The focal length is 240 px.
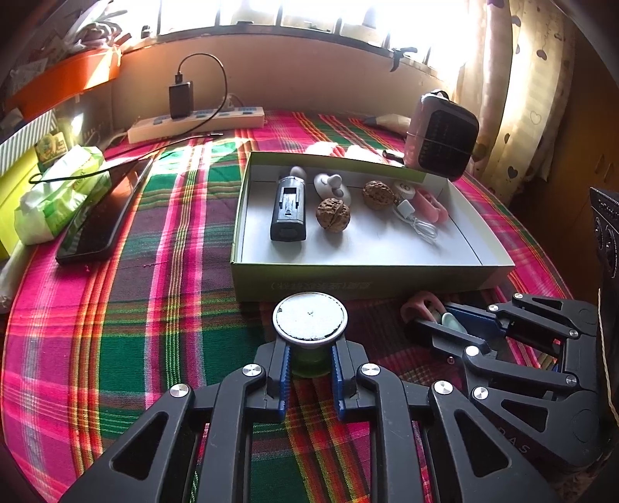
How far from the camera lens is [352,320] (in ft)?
0.48

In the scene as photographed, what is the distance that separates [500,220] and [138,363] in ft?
1.58

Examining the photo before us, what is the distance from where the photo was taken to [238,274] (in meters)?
0.12

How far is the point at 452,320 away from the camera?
0.12 m

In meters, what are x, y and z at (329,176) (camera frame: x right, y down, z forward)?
(0.019, -0.083, 0.217)

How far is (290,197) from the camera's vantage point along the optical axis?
0.615ft

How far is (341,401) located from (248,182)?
0.18 meters

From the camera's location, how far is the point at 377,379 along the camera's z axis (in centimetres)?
7.2

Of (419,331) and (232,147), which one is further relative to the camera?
(232,147)

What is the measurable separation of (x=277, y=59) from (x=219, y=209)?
448 mm

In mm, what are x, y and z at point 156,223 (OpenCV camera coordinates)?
(-136, -35, 179)

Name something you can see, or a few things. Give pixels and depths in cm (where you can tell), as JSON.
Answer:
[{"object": "pink clip", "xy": [431, 205], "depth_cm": 22.9}, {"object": "plaid cloth", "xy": [155, 310], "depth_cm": 12.8}, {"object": "white cable", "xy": [418, 223]}, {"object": "phone", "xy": [103, 217]}, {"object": "shallow white box", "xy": [348, 284], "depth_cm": 14.0}, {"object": "power strip", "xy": [194, 122], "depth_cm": 31.5}]

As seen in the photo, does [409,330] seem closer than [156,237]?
Yes

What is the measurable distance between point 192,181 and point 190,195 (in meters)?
0.03

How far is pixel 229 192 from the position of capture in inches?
8.55

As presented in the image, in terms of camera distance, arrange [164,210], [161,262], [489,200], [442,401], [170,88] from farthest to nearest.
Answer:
[489,200] → [170,88] → [164,210] → [161,262] → [442,401]

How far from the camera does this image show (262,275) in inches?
4.89

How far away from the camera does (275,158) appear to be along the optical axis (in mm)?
216
